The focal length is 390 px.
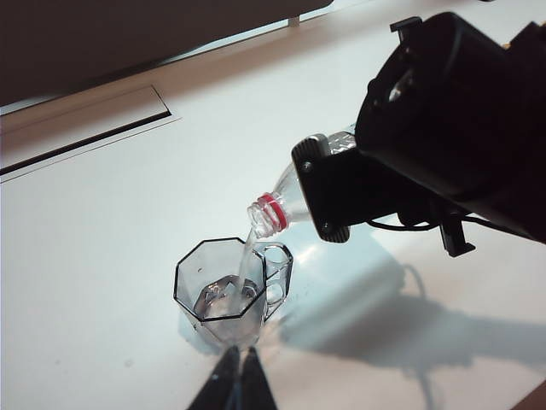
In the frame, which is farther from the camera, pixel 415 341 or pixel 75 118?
pixel 75 118

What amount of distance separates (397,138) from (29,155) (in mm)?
577

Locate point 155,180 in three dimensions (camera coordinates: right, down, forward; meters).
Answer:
(-0.172, -0.035, 0.535)

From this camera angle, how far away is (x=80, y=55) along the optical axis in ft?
1.997

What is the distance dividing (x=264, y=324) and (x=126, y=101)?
0.449m

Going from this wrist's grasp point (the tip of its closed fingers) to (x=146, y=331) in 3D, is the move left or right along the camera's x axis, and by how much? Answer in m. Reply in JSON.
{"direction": "left", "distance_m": 0.130}

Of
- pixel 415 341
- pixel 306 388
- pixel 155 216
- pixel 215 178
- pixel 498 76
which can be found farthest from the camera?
pixel 215 178

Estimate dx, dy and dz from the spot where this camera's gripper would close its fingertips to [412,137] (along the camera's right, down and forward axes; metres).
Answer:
(0.068, -0.068, 0.077)

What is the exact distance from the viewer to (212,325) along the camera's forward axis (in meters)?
0.311

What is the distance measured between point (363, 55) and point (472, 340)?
52.9 centimetres

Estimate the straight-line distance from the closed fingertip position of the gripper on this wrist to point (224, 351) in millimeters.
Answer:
312

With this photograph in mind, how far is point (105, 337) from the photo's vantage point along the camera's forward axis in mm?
402

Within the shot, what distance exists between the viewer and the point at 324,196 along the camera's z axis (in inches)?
10.50

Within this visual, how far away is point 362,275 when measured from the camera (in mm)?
442

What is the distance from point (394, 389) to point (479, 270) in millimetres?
172

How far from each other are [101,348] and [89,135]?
1.116 feet

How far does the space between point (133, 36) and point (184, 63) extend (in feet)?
0.345

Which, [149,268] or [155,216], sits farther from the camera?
[155,216]

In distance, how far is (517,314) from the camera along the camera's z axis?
1.349 feet

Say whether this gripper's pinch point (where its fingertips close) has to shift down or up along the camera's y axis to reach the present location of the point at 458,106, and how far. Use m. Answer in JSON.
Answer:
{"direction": "up", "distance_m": 0.080}

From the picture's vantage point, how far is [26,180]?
538mm

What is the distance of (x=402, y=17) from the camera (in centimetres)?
80.7

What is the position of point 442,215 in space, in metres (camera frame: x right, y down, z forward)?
(0.116, 0.007, 0.278)

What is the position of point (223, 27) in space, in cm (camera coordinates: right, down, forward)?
(-10.2, -31.9, 69.7)

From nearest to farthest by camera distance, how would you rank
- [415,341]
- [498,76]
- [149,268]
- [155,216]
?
[498,76] < [415,341] < [149,268] < [155,216]

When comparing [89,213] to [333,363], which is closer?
[333,363]

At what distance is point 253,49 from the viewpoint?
738 mm
